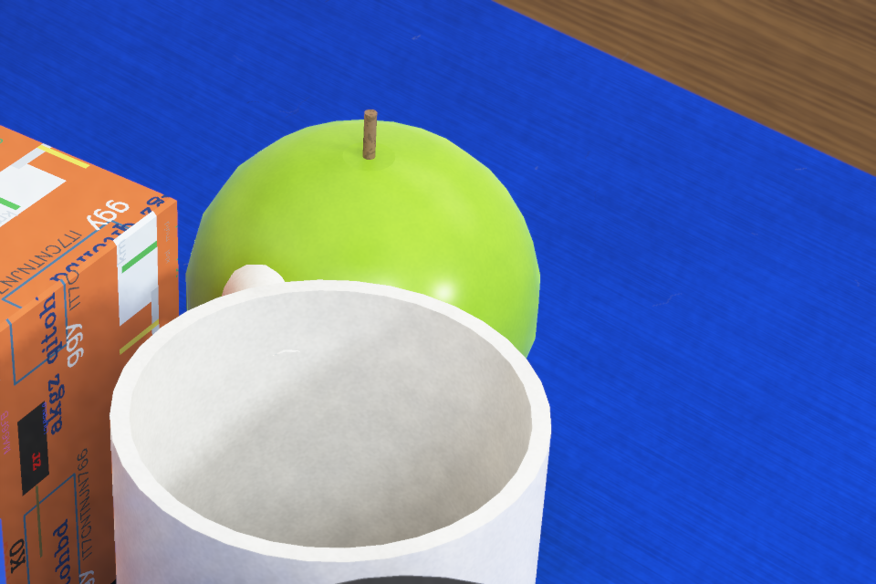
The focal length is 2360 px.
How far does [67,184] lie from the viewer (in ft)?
1.415

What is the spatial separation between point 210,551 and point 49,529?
91 millimetres

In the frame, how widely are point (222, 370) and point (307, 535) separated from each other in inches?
1.81

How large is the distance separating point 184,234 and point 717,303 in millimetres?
126

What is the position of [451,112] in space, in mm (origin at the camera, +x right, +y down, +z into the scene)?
(3, -46, 607)

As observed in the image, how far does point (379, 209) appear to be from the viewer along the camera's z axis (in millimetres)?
456

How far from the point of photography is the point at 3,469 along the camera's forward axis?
41.3cm

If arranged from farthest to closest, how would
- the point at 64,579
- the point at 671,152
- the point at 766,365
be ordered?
1. the point at 671,152
2. the point at 766,365
3. the point at 64,579

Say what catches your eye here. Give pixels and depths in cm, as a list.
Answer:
- mug (327, 441): 42.0 cm

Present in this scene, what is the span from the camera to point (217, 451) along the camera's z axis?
41.2 cm

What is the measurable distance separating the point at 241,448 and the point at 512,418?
53 mm

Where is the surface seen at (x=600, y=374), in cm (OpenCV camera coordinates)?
(3.6, 1.8, 52.3)

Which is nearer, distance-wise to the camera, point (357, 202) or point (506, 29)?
point (357, 202)

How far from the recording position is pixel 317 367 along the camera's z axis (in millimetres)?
410

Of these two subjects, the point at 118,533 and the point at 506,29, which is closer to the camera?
the point at 118,533

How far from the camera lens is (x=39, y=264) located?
411 millimetres

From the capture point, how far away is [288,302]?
1.313 feet

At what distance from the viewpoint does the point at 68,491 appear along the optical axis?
435mm
